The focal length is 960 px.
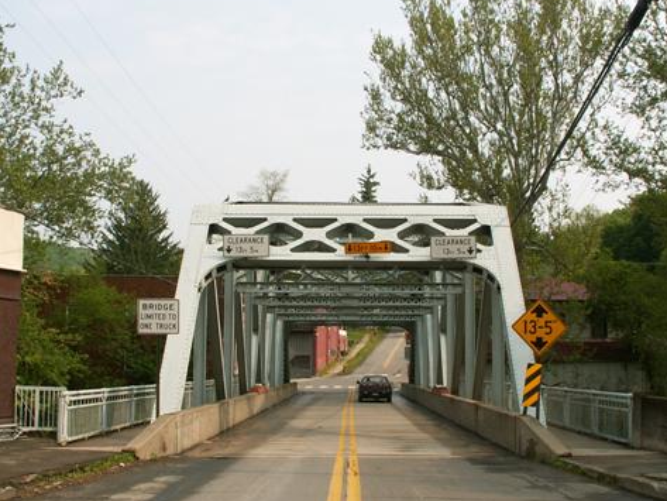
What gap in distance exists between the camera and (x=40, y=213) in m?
31.5

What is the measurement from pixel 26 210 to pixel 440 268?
13.4 m

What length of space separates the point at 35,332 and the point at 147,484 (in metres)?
14.5

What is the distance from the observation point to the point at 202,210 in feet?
81.6

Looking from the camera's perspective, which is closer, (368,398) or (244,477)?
(244,477)

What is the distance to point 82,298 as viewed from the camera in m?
32.6

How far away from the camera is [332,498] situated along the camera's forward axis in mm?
11696

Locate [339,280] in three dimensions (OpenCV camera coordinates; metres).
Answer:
(0.23, 1.17, 38.02)

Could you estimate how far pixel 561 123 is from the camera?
114 feet

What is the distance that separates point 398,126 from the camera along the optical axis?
3584 cm

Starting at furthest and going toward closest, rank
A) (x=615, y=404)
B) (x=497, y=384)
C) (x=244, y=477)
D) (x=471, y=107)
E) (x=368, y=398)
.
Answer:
1. (x=368, y=398)
2. (x=471, y=107)
3. (x=497, y=384)
4. (x=615, y=404)
5. (x=244, y=477)

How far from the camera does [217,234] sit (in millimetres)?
25309

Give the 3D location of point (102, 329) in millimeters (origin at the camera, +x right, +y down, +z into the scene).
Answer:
(-7906, 2696, 33059)

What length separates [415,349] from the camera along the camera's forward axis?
6663 cm

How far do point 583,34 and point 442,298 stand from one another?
15224mm

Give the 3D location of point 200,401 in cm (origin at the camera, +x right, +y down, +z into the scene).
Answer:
(-384, 437, 2799)

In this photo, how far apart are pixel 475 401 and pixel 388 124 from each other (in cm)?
1221

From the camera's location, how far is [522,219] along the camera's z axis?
121ft

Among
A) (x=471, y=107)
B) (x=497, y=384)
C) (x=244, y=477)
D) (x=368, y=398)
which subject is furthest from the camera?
(x=368, y=398)

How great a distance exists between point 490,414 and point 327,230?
6367 mm

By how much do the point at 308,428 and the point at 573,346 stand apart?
16.9 m

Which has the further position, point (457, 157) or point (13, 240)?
point (457, 157)
